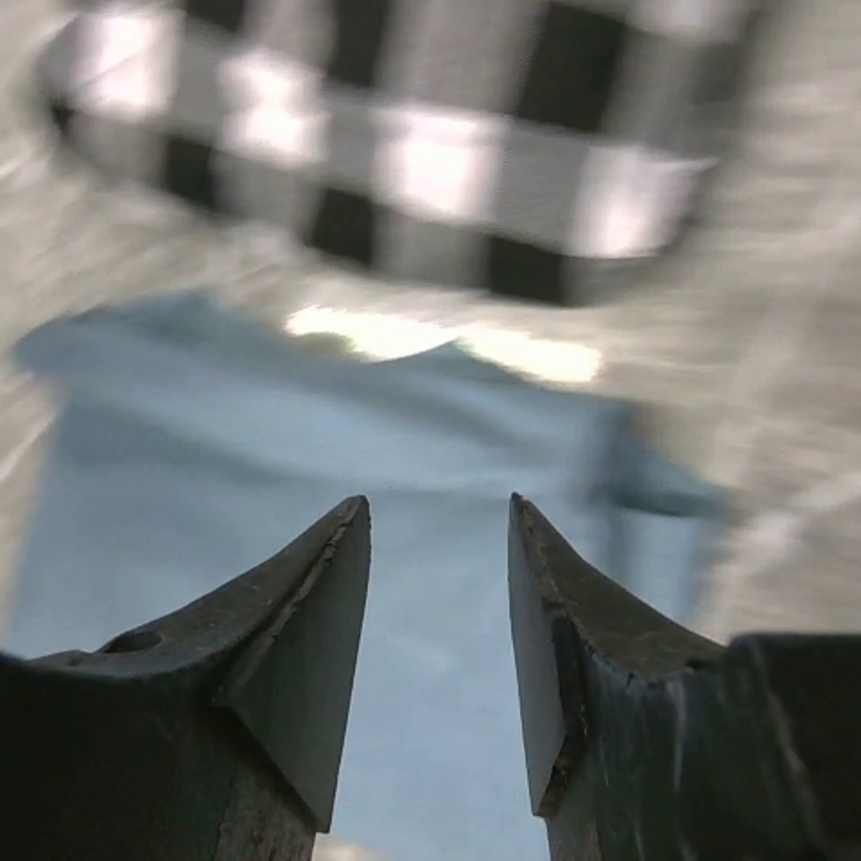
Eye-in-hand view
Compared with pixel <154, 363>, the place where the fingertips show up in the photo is lower.
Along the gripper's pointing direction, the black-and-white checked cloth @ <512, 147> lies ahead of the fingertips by 5.7 inches.
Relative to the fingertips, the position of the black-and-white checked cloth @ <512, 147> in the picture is higher.
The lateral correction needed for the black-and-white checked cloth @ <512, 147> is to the right.
